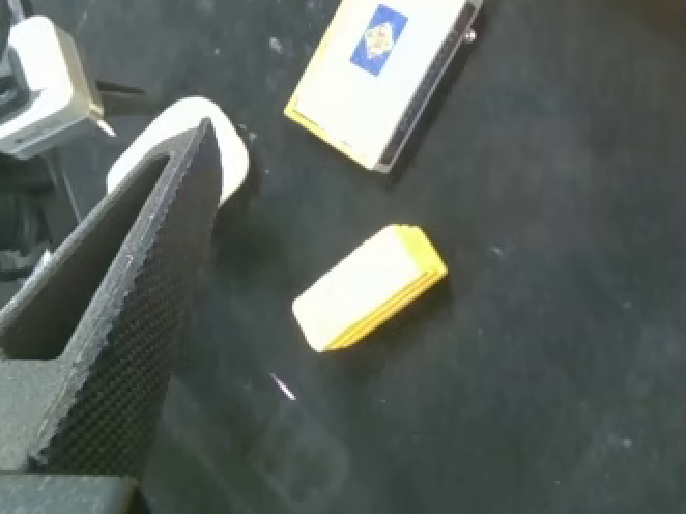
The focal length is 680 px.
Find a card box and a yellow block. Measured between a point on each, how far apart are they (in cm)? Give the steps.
Card box: pixel (382, 54), depth ≈ 33.1 cm
Yellow block: pixel (369, 287), depth ≈ 30.2 cm
Difference across the image ≈ 11.0 cm
Depth difference = 33.1 - 30.2 = 2.9 cm
Distance = √(difference across the image² + depth difference²) = √(11.0² + 2.9²) = 11.4 cm
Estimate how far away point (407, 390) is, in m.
0.320
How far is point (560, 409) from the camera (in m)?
0.288
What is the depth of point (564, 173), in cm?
30.2
